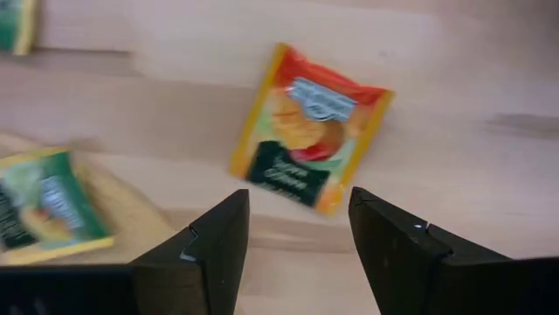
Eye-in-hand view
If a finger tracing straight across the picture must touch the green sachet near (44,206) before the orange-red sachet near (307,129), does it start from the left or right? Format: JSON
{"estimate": "left"}

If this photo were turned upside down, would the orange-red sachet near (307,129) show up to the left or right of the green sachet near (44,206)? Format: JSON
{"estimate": "left"}

